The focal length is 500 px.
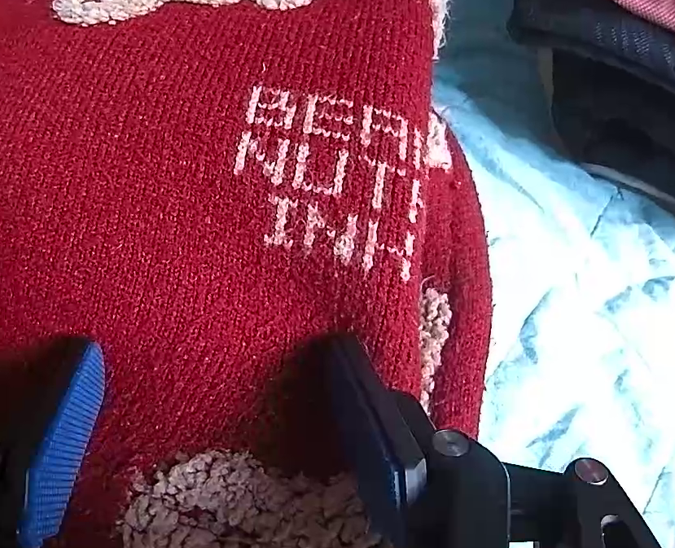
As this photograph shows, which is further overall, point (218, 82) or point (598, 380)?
point (598, 380)

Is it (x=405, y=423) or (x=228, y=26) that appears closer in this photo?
(x=405, y=423)

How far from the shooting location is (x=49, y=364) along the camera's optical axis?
0.329ft

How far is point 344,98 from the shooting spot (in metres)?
0.128

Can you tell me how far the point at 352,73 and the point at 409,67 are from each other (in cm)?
1.8

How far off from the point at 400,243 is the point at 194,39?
0.081m

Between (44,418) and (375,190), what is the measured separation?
8.9 centimetres

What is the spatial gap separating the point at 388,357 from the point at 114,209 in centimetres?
7.4

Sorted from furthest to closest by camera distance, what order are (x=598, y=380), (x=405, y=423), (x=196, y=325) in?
(x=598, y=380), (x=196, y=325), (x=405, y=423)

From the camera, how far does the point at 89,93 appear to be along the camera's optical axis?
11.8 centimetres

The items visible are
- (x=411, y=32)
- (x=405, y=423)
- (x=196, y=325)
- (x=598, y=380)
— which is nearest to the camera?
(x=405, y=423)

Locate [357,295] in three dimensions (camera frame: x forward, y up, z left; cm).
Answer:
(11.6, -0.5, -0.5)

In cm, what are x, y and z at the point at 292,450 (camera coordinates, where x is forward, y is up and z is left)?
(10.6, -3.9, 0.8)

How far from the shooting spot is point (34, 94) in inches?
4.55

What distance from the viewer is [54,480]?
7.1 centimetres

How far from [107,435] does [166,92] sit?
0.089 m

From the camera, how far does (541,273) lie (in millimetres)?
222

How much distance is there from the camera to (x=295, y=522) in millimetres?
101

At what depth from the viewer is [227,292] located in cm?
11.2

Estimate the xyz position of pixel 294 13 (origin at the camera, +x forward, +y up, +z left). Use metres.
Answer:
(0.135, 0.077, 0.010)

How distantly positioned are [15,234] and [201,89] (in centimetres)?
6.2

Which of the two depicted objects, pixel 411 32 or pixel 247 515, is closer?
pixel 247 515

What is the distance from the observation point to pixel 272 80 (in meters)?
0.127
